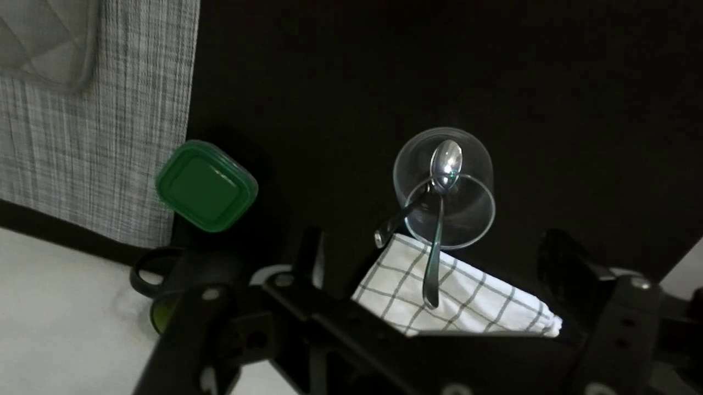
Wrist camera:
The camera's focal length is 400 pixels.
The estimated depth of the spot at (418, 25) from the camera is 349 mm.
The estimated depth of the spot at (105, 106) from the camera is 417 mm.
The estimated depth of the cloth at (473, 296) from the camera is 458 mm.
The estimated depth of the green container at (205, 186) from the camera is 411 mm.
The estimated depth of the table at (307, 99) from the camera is 392 mm.
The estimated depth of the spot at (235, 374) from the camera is 114 mm.
